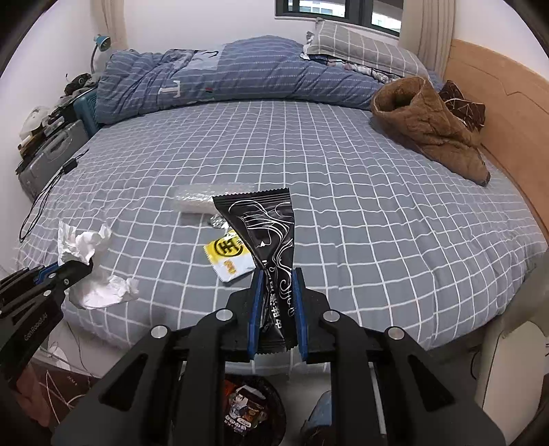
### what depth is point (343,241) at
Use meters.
0.329m.

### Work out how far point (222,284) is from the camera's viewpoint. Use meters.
0.267m.

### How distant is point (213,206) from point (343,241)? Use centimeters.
21.7cm.

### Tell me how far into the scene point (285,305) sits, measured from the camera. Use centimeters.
10.7cm.

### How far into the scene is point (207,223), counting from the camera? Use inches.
13.8in.

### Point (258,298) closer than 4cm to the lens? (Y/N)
N.

